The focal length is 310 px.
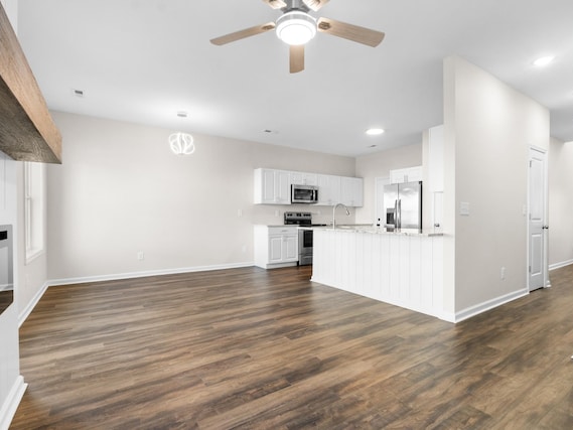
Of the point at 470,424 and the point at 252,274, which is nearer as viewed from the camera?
the point at 470,424

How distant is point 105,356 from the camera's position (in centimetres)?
234

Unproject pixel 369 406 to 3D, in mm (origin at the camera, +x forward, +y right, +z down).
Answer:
(1714, 466, 1077)

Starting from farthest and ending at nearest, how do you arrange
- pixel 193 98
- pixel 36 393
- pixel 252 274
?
1. pixel 252 274
2. pixel 193 98
3. pixel 36 393

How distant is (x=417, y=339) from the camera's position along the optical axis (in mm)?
2606

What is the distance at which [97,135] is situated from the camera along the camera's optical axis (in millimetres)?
4868

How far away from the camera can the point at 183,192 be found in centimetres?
564

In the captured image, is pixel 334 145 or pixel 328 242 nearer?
pixel 328 242

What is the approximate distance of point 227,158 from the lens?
6.14 metres

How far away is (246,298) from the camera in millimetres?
3923

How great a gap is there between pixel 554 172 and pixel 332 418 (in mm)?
6897

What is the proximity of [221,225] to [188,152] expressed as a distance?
1.52m

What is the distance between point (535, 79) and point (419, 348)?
3366 millimetres

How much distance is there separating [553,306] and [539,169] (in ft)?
6.41

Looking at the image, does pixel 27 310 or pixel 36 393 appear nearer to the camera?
pixel 36 393

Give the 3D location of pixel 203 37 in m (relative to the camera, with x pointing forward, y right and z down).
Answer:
(2.71, -0.73, -1.57)

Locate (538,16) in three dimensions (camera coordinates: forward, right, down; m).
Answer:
(2.39, 1.99, -1.57)

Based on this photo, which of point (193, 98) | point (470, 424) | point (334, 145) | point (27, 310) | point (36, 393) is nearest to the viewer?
point (470, 424)

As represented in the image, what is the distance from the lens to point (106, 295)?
4049 mm

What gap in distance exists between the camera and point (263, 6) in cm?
231

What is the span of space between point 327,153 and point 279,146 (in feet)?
4.59

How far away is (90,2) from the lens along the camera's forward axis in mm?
2250

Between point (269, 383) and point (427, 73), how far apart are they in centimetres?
343
